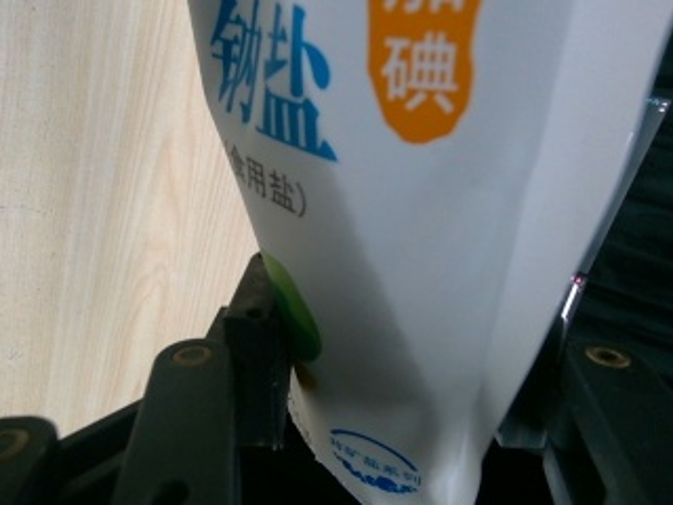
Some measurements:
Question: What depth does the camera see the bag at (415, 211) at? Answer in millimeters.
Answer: 61

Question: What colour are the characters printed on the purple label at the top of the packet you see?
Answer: The label is orange, not purple, and the characters on it are white.

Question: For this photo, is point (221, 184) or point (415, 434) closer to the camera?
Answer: point (415, 434)

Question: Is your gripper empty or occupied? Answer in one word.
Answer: Occupied

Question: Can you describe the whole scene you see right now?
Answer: A mostly white packet of salt with Chinese lettering fills the middle of my view. Dark gripper parts show at the lower left and lower right. A pale surface with a wood grain is on the left, and dark material is on the right.

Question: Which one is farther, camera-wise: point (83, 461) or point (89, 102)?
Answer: point (89, 102)

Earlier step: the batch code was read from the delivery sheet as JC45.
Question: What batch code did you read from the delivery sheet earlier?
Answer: The batch code I read was JC45.

